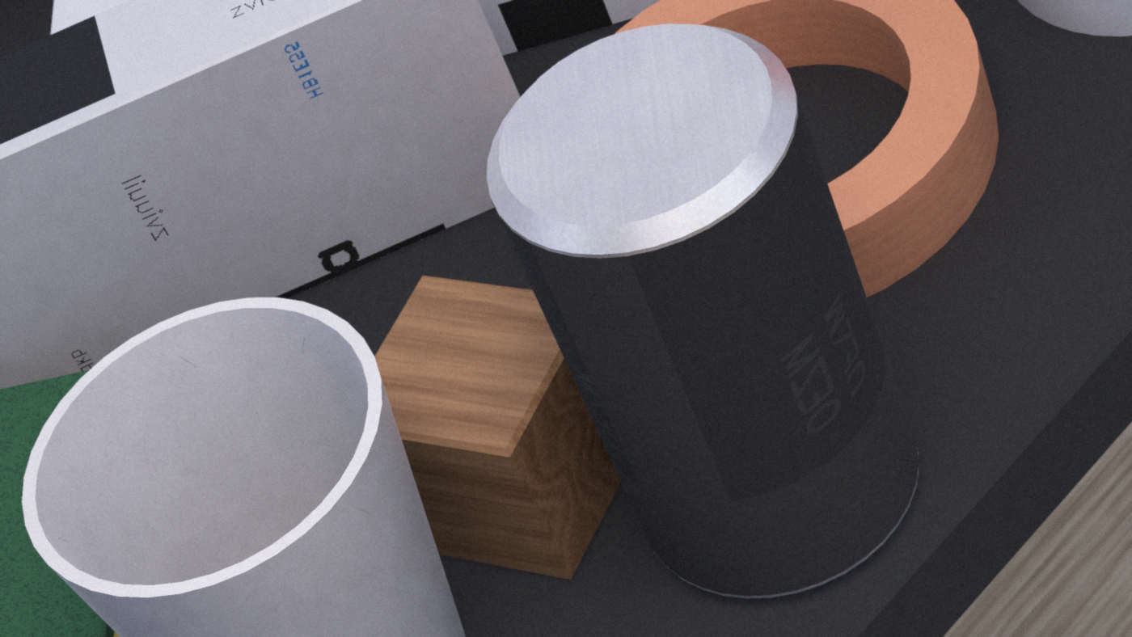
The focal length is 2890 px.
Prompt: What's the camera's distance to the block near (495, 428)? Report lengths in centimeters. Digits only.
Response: 64.7

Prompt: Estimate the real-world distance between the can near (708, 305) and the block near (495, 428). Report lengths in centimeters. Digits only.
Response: 8.4

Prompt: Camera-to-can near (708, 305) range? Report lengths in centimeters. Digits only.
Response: 58.1

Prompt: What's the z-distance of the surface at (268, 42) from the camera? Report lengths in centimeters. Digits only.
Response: 71.5

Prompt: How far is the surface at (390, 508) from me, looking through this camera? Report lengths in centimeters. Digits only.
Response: 60.1

